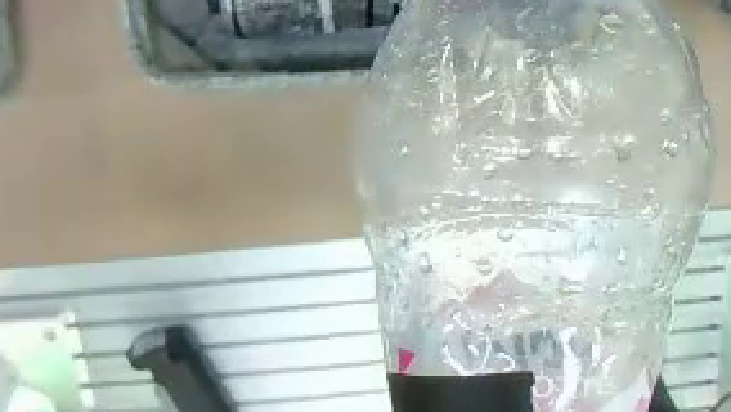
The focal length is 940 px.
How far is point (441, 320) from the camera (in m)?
0.11
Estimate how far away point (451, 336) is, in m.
0.11
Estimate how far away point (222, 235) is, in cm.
59.9
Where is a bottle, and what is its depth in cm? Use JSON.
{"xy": [536, 158], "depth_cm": 10.3}
